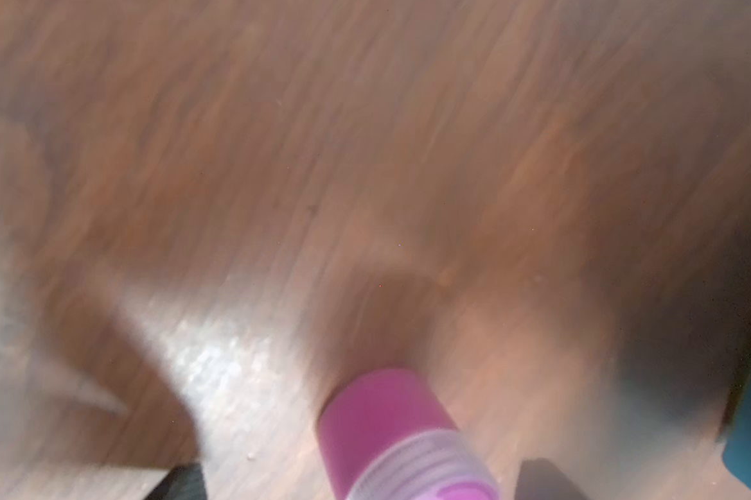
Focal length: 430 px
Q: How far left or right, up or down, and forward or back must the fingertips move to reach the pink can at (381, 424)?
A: Right 0.1 in / up 0.4 in / forward 0.2 in
